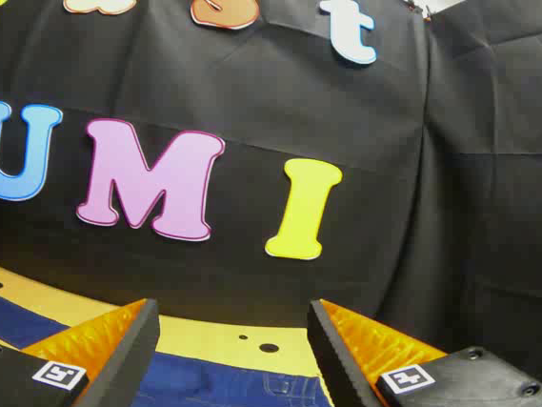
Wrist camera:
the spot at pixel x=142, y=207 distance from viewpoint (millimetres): 709
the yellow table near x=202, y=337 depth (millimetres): 739
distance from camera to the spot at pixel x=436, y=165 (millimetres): 859
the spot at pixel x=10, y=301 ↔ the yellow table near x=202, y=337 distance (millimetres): 530
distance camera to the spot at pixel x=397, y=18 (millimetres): 790
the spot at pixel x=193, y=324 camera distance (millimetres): 804
